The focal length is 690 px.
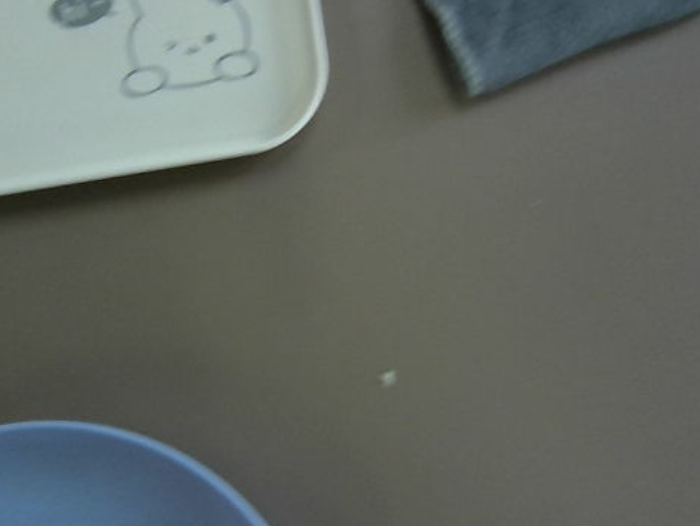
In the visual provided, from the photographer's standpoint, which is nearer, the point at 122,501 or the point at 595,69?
the point at 122,501

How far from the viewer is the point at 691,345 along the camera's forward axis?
0.306 m

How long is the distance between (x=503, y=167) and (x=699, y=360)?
11.7 centimetres

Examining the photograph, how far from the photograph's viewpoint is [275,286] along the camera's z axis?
0.298 metres

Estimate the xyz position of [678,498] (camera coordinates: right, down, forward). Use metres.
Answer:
(0.138, 0.099, 0.303)

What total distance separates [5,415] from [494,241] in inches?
8.85

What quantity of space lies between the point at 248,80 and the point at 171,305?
0.104 meters

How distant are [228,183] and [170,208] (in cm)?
2.8

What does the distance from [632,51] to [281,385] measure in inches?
8.40

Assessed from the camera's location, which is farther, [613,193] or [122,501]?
[613,193]

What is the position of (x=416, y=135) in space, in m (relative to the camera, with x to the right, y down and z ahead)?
(0.029, -0.056, 0.303)

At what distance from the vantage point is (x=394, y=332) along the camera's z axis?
300mm

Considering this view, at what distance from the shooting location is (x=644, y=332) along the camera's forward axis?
30.5 centimetres

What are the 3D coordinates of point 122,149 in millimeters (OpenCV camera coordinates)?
(-100, -50, 294)

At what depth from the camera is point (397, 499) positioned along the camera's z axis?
0.297 metres

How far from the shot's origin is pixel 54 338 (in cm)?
29.3

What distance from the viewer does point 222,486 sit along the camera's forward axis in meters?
0.272

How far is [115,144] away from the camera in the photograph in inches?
11.58

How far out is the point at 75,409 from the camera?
29.2 cm
